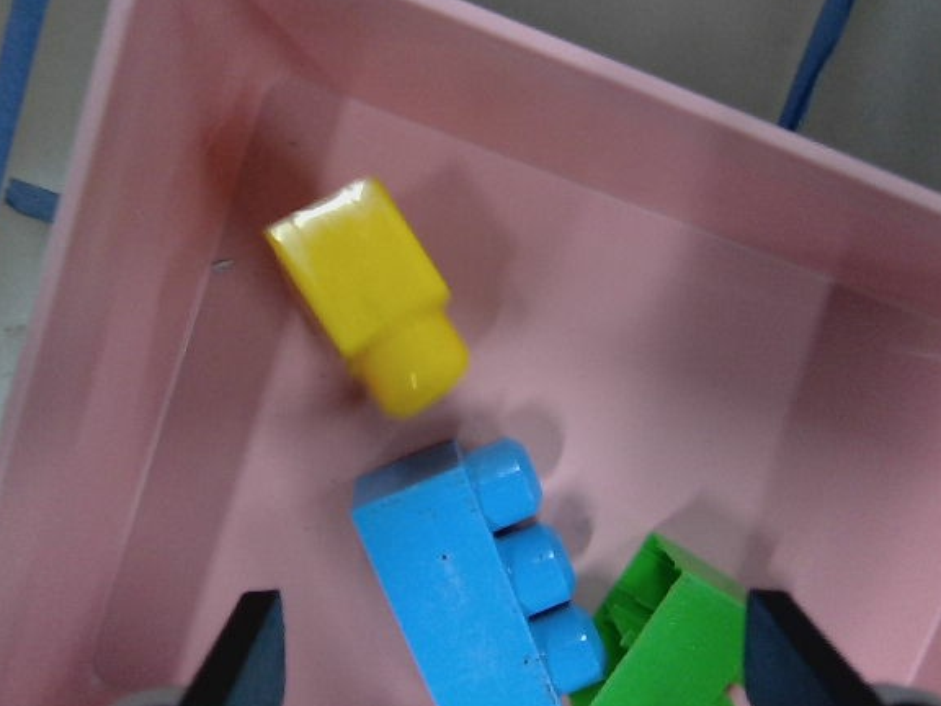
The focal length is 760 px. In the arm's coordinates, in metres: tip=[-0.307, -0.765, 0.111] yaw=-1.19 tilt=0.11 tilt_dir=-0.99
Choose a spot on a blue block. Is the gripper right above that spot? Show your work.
Blue block: at (477, 585)
Spot straight below the gripper: (478, 494)
Error right in the picture ~ -0.001 m
Error up in the picture ~ -0.030 m
Picture right, in the arm's axes = (cos(yaw), sin(yaw)) = (cos(-1.19), sin(-1.19)) = (0.372, -0.928)
Picture up, in the arm's axes = (-sin(yaw), cos(yaw)) = (0.928, 0.372)
Move = error right * picture right + error up * picture up = -0.001 * (0.372, -0.928) + (-0.030) * (0.928, 0.372) = (-0.028, -0.010) m
New position = tip + move = (-0.307, -0.765) + (-0.028, -0.010) = (-0.335, -0.775) m
Distance to move = sqrt((-0.028)**2 + (-0.010)**2) = 0.030 m
Lined up (within 0.02 m)? 0.030 >= 0.02, so no
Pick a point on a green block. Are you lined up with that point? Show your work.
Green block: at (670, 620)
Spot straight below the gripper: (478, 494)
Error right in the picture ~ 0.063 m
Error up in the picture ~ -0.046 m
Picture right, in the arm's axes = (cos(yaw), sin(yaw)) = (cos(-1.19), sin(-1.19)) = (0.372, -0.928)
Picture up, in the arm's axes = (-sin(yaw), cos(yaw)) = (0.928, 0.372)
Move = error right * picture right + error up * picture up = 0.063 * (0.372, -0.928) + (-0.046) * (0.928, 0.372) = (-0.019, -0.076) m
New position = tip + move = (-0.307, -0.765) + (-0.019, -0.076) = (-0.326, -0.841) m
Distance to move = sqrt((-0.019)**2 + (-0.076)**2) = 0.078 m
Lined up (within 0.02 m)? 0.078 >= 0.02, so no
